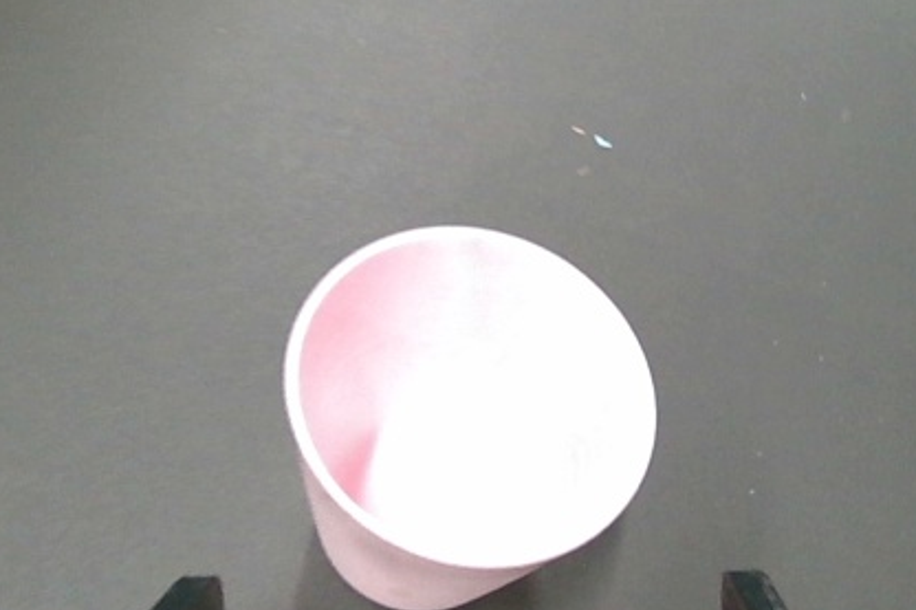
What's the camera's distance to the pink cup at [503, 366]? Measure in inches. 8.8 inches
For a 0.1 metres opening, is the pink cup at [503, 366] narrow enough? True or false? true
